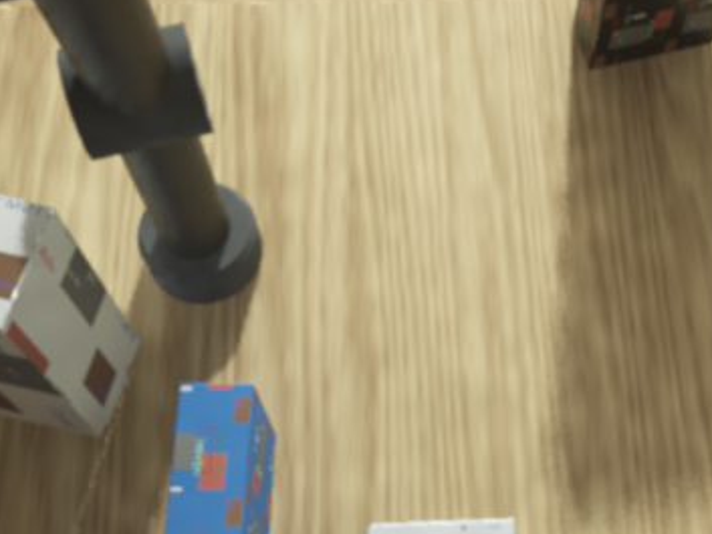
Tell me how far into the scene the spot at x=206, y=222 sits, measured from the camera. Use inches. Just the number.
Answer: 25.3
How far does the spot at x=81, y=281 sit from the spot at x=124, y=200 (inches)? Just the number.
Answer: 6.1
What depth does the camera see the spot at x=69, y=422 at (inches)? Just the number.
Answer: 25.4
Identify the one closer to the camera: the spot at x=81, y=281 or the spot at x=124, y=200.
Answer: spot at x=81, y=281
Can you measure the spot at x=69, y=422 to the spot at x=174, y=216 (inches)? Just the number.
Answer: 5.3
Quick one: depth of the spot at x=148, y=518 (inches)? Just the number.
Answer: 25.2
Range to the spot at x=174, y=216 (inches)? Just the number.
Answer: 24.7
